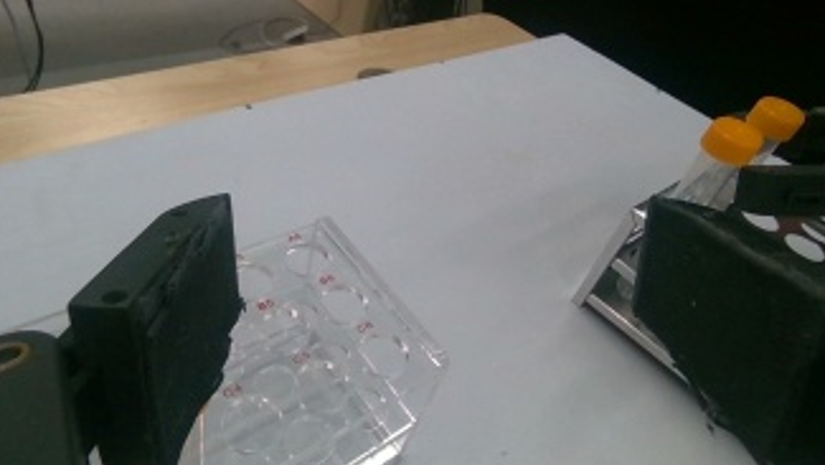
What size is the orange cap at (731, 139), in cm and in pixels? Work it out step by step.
Actual size: about 1.8 cm
Edge pixels: (721, 162), (740, 123)
Size in pixels = sqrt((740 - 721)^2 + (162 - 123)^2) = 43 px
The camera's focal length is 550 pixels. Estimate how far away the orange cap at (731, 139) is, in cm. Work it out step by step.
Distance = focal length * actual size / size in pixels = 550 * 1.8 / 43 = 23.0 cm
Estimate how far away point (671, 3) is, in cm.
108.1
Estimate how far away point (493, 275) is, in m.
0.322
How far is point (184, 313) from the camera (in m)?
0.074
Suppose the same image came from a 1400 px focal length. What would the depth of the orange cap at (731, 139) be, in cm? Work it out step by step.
Distance = focal length * actual size / size in pixels = 1400 * 1.8 / 43 = 58.6 cm
